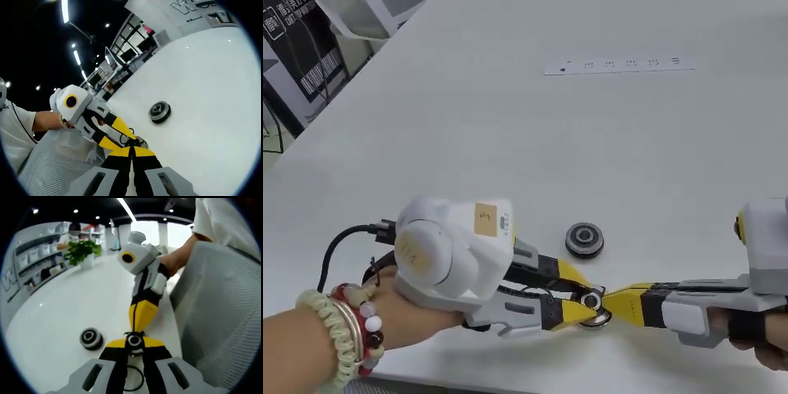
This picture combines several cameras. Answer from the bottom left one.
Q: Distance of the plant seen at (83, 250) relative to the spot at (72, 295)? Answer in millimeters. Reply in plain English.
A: The straight-line distance between the spot at (72, 295) and the plant seen at (83, 250) is 473mm.
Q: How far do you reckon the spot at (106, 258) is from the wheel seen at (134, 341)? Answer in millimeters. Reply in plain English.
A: The real-world distance between the spot at (106, 258) and the wheel seen at (134, 341) is approximately 1265mm.
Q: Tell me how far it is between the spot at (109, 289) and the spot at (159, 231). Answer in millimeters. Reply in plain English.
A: The real-world distance between the spot at (109, 289) and the spot at (159, 231) is approximately 5275mm.
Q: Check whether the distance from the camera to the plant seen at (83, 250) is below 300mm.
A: no
